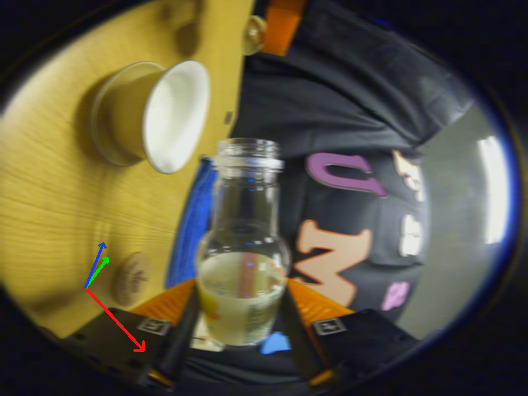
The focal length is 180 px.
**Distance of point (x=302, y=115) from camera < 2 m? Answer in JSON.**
{"estimate": true}

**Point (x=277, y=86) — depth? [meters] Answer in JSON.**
{"estimate_m": 0.778}

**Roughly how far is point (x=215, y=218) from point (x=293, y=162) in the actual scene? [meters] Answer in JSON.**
{"estimate_m": 0.626}

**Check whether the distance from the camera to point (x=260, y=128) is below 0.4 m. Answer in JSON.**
{"estimate": false}

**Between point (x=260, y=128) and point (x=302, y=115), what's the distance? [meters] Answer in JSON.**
{"estimate_m": 0.249}

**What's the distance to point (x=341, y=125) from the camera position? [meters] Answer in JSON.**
{"estimate_m": 0.805}

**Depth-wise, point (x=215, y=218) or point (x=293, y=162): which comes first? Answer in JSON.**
{"estimate": "point (x=215, y=218)"}

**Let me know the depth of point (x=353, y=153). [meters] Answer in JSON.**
{"estimate_m": 0.752}

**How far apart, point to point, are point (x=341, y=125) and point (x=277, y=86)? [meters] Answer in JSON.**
{"estimate_m": 0.418}

